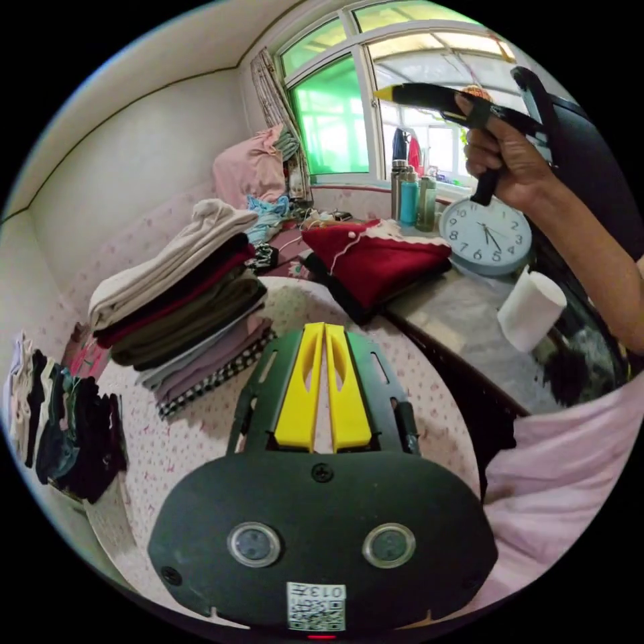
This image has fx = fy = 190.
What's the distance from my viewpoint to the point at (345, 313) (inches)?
22.3
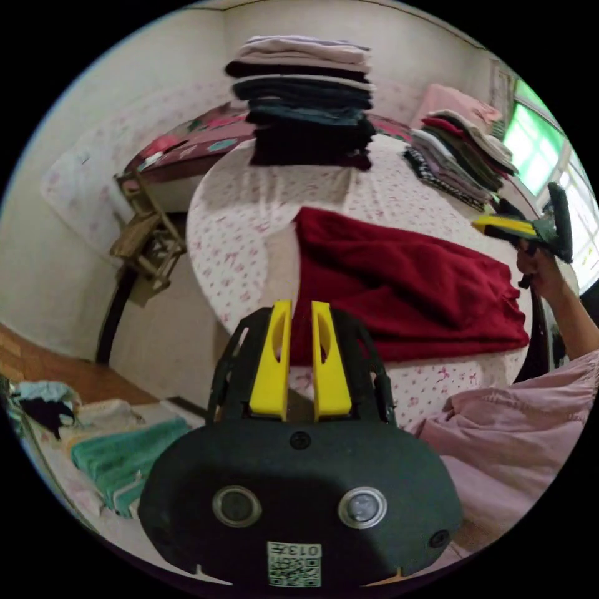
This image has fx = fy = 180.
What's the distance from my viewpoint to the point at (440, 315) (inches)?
10.6
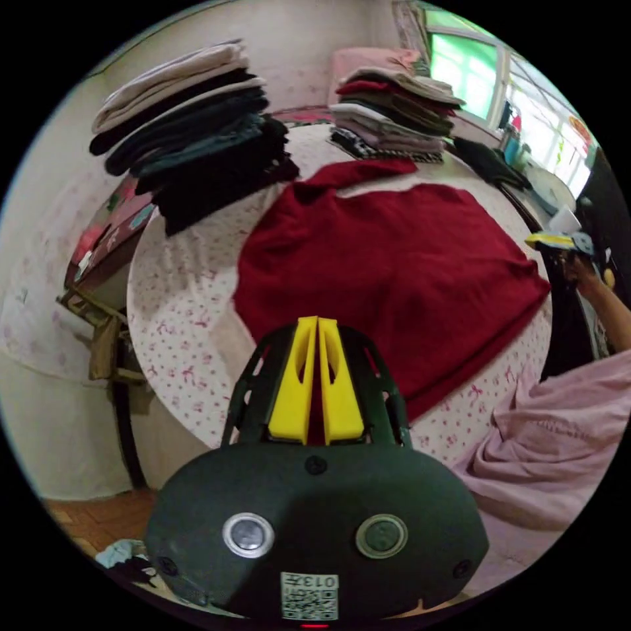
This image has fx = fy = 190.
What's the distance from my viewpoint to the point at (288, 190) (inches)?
14.0
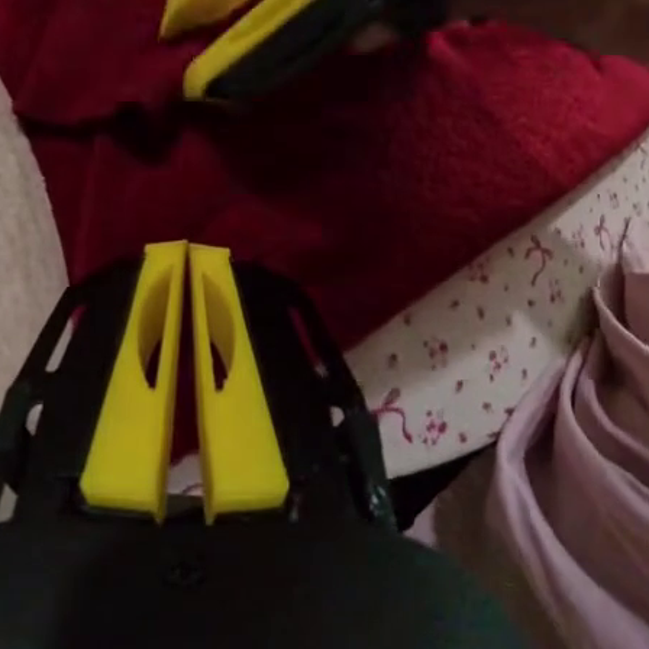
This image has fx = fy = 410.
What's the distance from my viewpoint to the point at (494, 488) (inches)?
11.1
